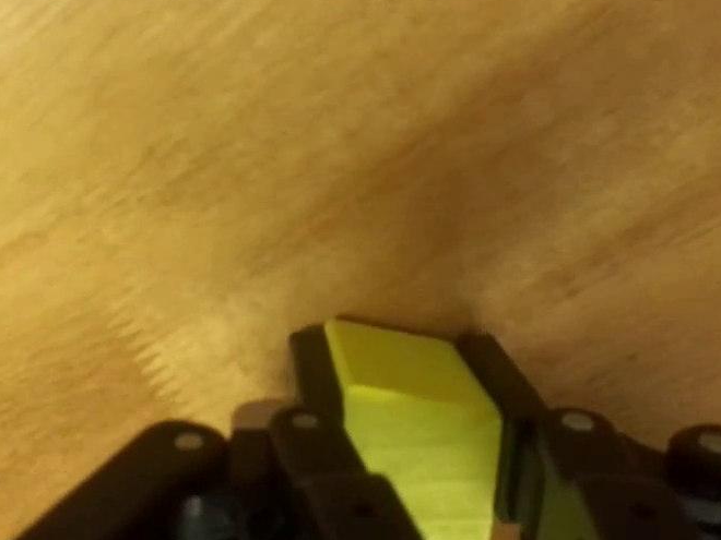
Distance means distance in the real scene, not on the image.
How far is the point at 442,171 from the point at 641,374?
0.07 meters

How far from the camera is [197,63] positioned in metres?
0.15

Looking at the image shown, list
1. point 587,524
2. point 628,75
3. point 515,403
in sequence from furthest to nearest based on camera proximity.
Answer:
point 628,75 → point 515,403 → point 587,524

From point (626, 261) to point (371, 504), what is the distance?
0.330 feet

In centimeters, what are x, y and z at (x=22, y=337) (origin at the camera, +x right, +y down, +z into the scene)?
(-7.3, 1.5, 16.4)

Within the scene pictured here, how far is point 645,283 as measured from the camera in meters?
0.18

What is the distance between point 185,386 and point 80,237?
0.132 feet

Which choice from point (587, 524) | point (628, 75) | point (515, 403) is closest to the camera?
point (587, 524)

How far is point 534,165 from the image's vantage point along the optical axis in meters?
0.17

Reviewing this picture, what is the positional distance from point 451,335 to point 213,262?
5.4cm

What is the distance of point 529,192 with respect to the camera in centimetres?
17.0

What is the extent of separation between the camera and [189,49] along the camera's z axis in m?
0.15

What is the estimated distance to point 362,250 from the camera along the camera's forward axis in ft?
0.56

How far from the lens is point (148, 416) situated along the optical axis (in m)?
0.17

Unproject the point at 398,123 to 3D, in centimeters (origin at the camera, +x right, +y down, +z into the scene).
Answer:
(0.7, -2.9, 16.2)

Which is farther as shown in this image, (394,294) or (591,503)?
(394,294)

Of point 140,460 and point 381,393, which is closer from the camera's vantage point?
point 140,460

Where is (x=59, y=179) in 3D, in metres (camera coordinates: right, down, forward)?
(-0.061, -0.019, 0.156)

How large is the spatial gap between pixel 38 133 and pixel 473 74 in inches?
3.39

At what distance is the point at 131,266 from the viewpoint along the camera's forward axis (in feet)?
0.54

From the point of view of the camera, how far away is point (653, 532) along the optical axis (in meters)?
0.10

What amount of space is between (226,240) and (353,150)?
0.104ft

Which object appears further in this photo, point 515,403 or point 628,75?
point 628,75
